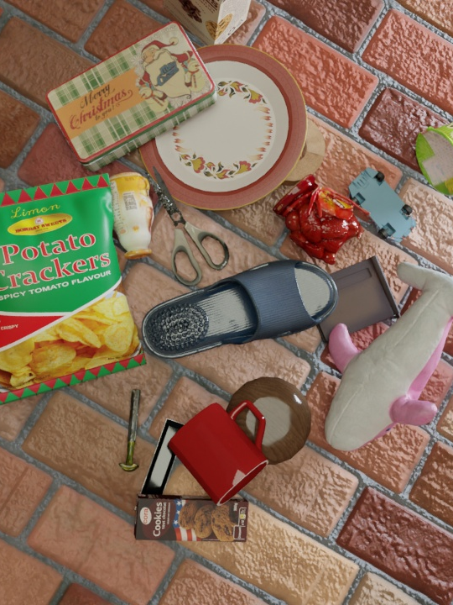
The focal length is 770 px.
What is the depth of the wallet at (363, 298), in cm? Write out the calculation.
Opposite edges: (317, 327), (393, 296)
Actual size ≈ 11.1 cm
Size in pixels = √((393 - 317)² + (327 - 296)²) = 82 px
Depth = focal length · actual size / size in pixels = 770 · 11.1 / 82 = 104.2 cm
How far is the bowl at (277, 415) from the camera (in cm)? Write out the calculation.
Opposite edges: (245, 382), (300, 450)
Actual size ≈ 11.4 cm
Size in pixels = √((300 - 245)² + (450 - 382)²) = 87 px
Depth = focal length · actual size / size in pixels = 770 · 11.4 / 87 = 100.9 cm
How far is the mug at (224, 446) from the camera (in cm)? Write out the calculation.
Opposite edges: (191, 474), (262, 414)
Actual size ≈ 11.7 cm
Size in pixels = √((262 - 191)² + (474 - 414)²) = 93 px
Depth = focal length · actual size / size in pixels = 770 · 11.7 / 93 = 96.9 cm
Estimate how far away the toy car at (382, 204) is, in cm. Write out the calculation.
Opposite edges: (358, 174), (407, 235)
Actual size ≈ 10.8 cm
Size in pixels = √((407 - 358)² + (235 - 174)²) = 78 px
Depth = focal length · actual size / size in pixels = 770 · 10.8 / 78 = 106.6 cm
